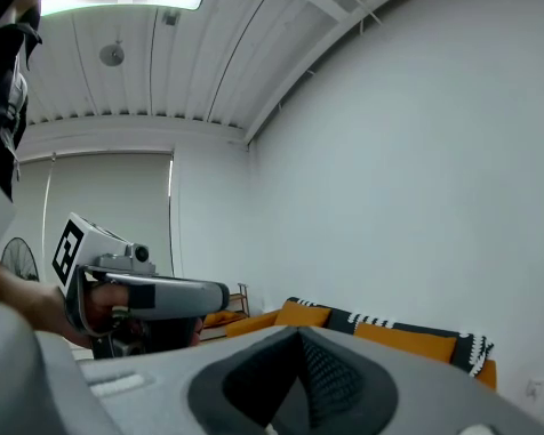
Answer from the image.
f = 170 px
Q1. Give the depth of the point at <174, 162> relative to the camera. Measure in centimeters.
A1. The point at <174, 162> appears at a camera distance of 202.9 centimeters.

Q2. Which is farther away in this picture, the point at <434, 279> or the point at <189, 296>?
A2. Of the pair the point at <434, 279> and the point at <189, 296>, the one farther out is the point at <434, 279>.

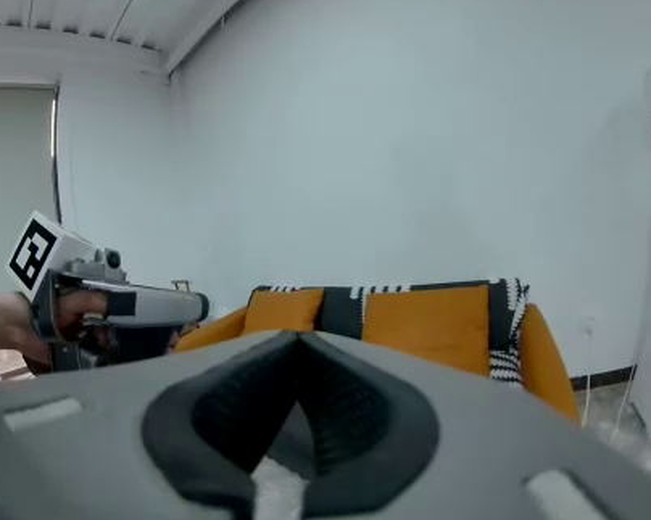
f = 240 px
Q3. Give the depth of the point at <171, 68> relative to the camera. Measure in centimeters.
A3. The point at <171, 68> appears at a camera distance of 161.2 centimeters.

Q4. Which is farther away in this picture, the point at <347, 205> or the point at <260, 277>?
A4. Of the pair the point at <347, 205> and the point at <260, 277>, the one farther out is the point at <260, 277>.

